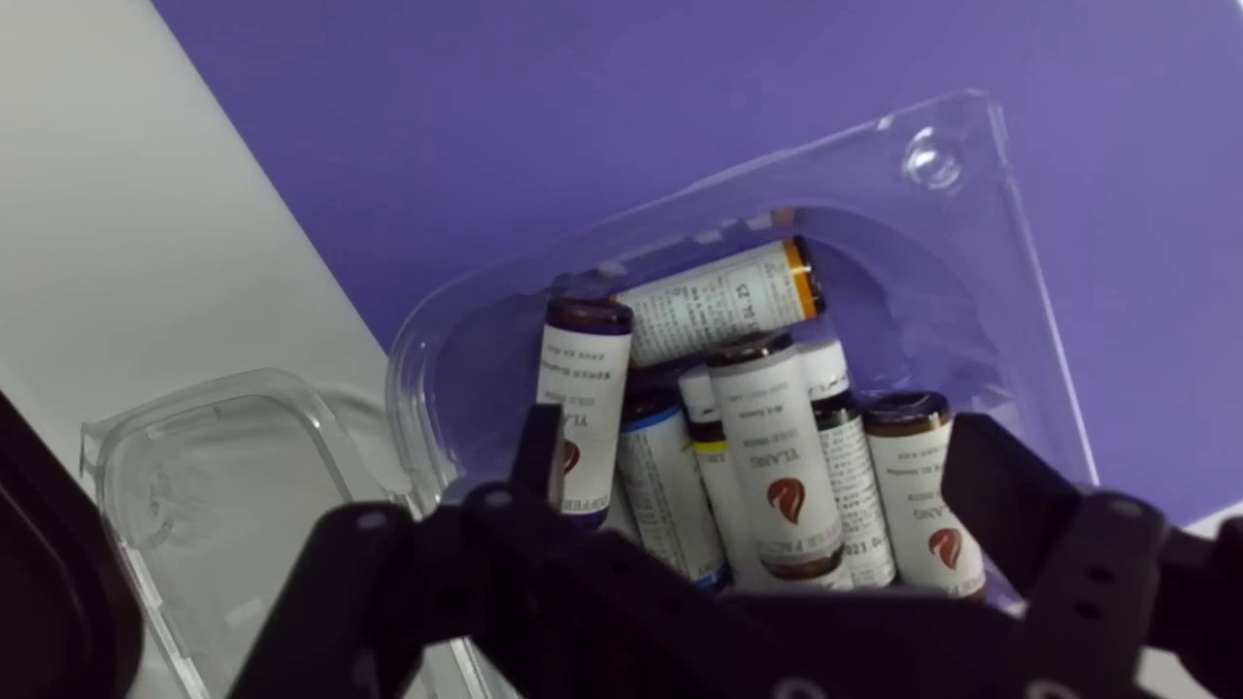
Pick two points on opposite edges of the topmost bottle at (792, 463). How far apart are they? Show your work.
True size ≈ 2.3 cm
Edges: (737, 477), (823, 456)
Size in pixels = √((823 - 737)² + (477 - 456)²) = 89 px
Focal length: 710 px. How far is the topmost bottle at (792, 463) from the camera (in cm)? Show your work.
Distance = focal length × true size / size in pixels = 710 × 2.3 / 89 = 18.3 cm
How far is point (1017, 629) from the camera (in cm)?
7.9
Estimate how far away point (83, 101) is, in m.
0.25
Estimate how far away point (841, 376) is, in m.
0.20
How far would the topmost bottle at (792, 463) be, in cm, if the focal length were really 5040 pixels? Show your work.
Distance = focal length × true size / size in pixels = 5040 × 2.3 / 89 = 130.2 cm
